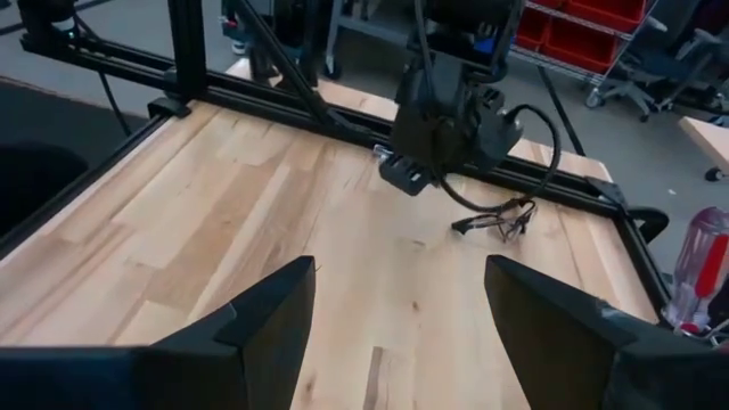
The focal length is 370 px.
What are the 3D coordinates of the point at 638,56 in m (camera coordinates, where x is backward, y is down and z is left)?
(-3.190, -1.311, -2.379)

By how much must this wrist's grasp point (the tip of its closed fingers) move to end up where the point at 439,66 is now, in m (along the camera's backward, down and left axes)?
(-0.192, -0.133, -0.049)

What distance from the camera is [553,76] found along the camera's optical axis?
11.628 ft

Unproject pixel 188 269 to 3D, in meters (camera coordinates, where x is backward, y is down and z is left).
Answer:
(-0.379, 0.065, 0.183)

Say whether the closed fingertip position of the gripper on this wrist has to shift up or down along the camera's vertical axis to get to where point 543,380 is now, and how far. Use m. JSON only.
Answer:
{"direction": "down", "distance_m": 0.018}

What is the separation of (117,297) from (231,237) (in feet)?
0.399

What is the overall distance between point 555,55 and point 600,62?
37.4 cm

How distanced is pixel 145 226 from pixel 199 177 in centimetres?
9.7

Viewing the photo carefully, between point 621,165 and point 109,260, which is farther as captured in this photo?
point 621,165

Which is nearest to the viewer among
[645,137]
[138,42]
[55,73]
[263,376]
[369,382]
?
[263,376]

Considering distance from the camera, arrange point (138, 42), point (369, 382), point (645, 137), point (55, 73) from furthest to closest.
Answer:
point (645, 137), point (138, 42), point (55, 73), point (369, 382)

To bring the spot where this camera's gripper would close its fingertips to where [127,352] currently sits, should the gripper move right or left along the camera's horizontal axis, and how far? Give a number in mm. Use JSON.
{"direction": "left", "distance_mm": 33}

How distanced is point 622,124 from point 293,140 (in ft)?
11.322

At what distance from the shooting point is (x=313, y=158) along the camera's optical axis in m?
0.554

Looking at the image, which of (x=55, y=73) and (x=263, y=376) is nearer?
(x=263, y=376)

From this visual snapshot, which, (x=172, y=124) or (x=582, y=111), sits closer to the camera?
(x=172, y=124)

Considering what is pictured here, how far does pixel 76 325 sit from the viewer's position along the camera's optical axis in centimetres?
31.7

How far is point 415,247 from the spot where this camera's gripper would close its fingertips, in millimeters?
366

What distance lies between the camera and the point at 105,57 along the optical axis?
1.963 feet

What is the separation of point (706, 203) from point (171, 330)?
10.644 feet

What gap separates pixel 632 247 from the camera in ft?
1.824

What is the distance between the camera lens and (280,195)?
484 millimetres

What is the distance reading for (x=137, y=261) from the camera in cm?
37.2

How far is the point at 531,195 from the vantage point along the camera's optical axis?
1.942 feet

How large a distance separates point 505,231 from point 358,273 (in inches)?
9.40

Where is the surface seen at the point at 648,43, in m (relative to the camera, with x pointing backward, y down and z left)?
(-3.133, -1.395, -2.425)

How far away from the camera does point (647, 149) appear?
2.847 metres
